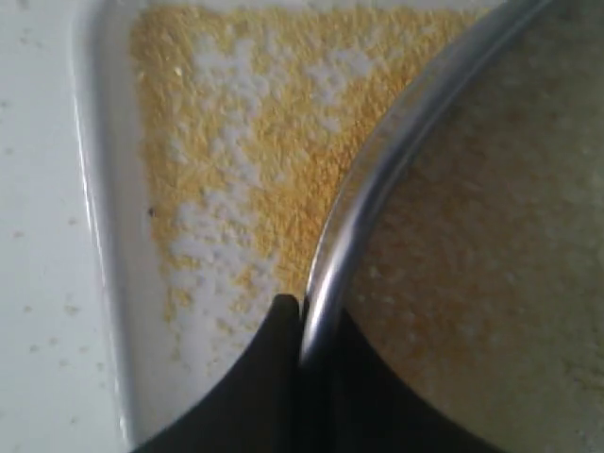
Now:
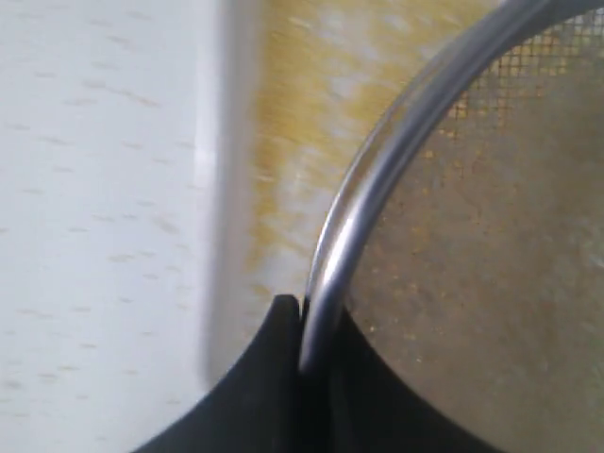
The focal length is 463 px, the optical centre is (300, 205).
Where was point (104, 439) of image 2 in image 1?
out of view
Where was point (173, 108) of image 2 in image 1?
[45, 193]
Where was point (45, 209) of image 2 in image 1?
out of view
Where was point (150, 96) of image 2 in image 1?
[17, 188]
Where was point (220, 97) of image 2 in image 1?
[93, 169]
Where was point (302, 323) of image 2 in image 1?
on the gripper
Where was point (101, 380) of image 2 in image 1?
out of view
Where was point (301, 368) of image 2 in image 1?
on the gripper
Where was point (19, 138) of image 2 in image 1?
out of view
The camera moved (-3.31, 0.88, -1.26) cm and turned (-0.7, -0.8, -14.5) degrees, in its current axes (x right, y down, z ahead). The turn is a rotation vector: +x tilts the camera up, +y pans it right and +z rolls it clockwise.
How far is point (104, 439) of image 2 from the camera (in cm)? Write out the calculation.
In image 1: out of view, so can't triangulate
Depth ≈ 19.9 cm
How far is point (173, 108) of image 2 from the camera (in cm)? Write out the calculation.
In image 1: (45, 193)
Lens distortion: small
With the camera's turn undone = (45, 193) rotated by (0.7, 0.8, 14.5) degrees = (65, 125)
Disparity in x = 65 − 173 = -108 px
Pixels from centre = 65 − 300 = -235 px
Depth = (focal length × move right − pixels from centre × move ahead) ÷ disparity = (463 × (-3.31) − (-235) × (-1.26)) ÷ (-108) = (-1532.53 − 296.1) ÷ (-108) = -1828.63 ÷ (-108) = 16.9 cm
